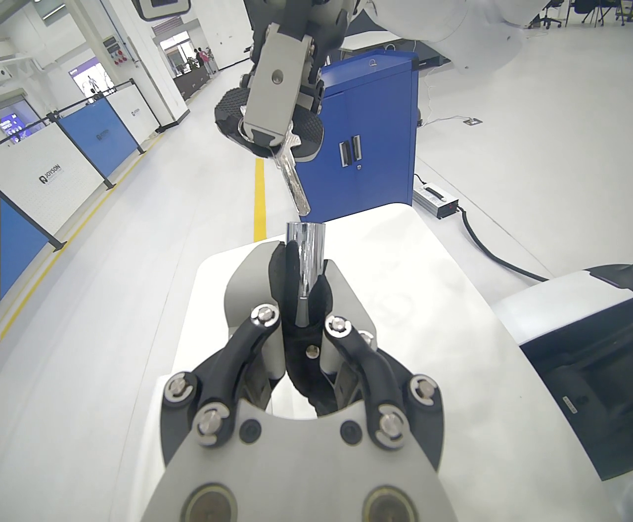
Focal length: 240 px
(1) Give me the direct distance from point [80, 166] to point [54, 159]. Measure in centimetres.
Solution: About 37.3 centimetres.
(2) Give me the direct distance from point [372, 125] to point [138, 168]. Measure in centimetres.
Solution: About 417.1 centimetres.
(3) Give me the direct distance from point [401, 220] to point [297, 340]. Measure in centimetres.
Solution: About 54.2 centimetres.
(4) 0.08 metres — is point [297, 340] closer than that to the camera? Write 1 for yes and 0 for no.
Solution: 0
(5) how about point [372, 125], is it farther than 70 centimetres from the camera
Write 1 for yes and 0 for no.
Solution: 1
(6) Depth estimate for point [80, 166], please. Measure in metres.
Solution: That's 3.048 metres.
